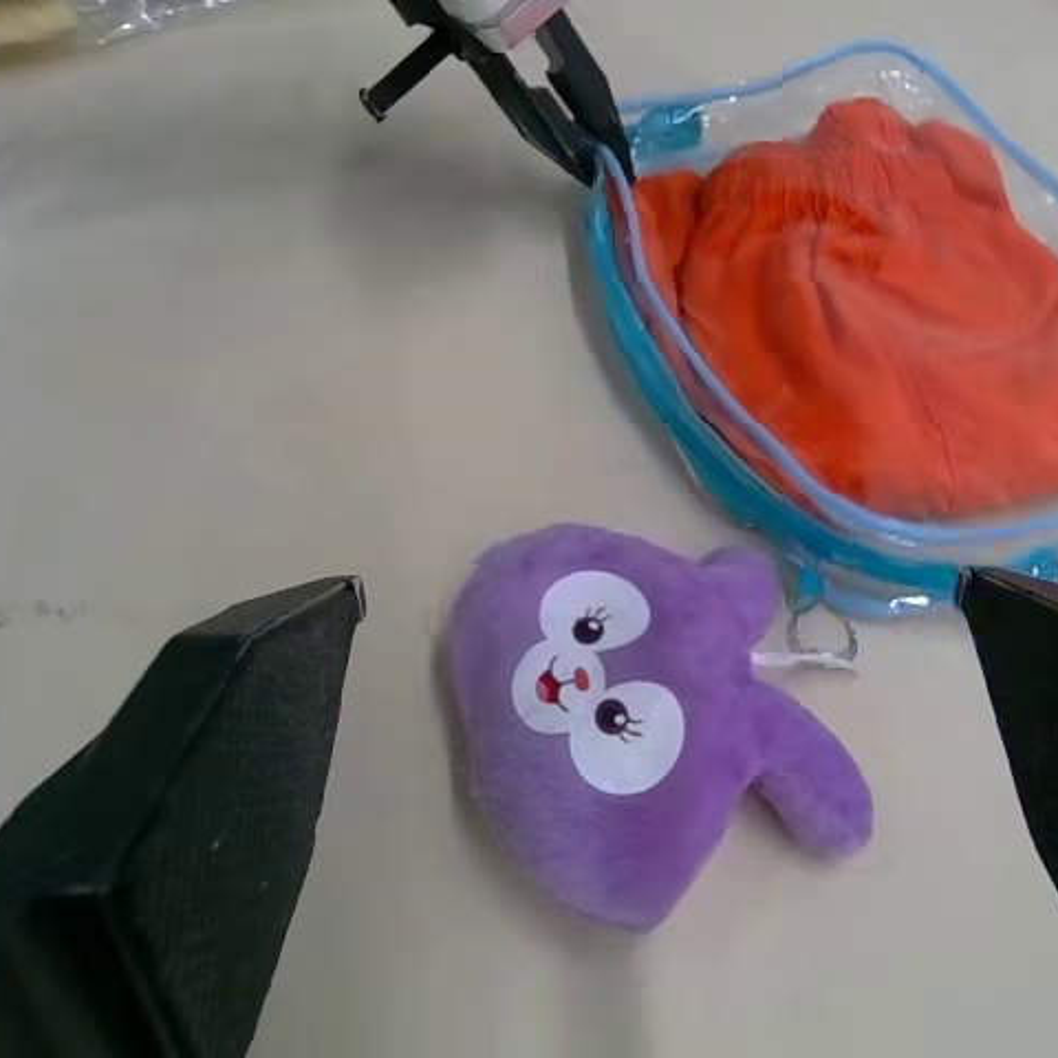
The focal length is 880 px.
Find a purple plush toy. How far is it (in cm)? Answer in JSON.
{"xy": [624, 726], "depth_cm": 19.3}
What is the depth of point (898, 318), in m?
0.302
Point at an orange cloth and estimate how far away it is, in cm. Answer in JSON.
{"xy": [849, 270], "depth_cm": 31.2}
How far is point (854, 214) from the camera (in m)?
0.327
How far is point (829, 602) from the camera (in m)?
0.260
